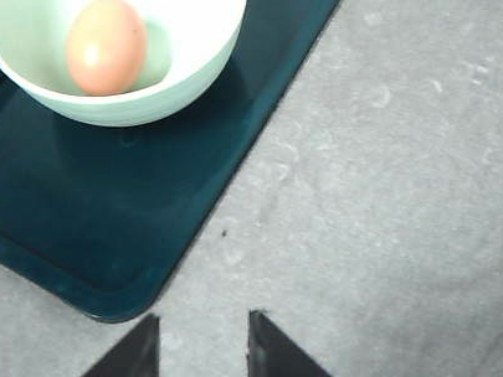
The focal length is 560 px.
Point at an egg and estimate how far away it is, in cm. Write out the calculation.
Pixel: (107, 40)
Opposite edges: (66, 46), (145, 46)
Size in the image = 145 - 66 = 79 px
True size ≈ 4.1 cm
Distance from the camera = focal length * true size / size in the image = 560 * 4.1 / 79 = 29.1 cm
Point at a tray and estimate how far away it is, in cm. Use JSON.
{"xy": [87, 210], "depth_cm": 29.3}
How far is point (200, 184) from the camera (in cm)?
29.4
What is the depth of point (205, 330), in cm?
26.4
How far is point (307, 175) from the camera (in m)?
0.294
